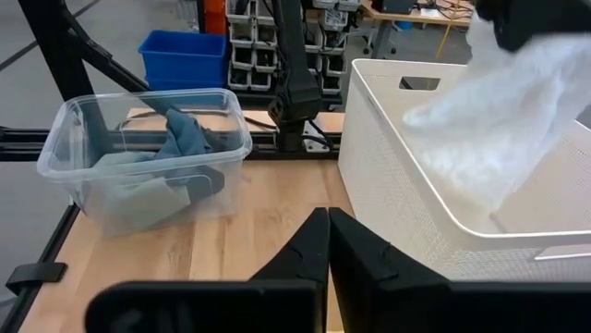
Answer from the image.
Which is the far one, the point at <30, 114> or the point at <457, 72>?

The point at <30, 114>.

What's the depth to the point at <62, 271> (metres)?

~0.400 m.

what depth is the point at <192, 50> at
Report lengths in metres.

~2.280 m.

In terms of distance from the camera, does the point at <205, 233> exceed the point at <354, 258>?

Yes.

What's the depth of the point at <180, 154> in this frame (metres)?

~0.470 m.

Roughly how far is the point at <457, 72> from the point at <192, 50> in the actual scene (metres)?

~2.181 m.

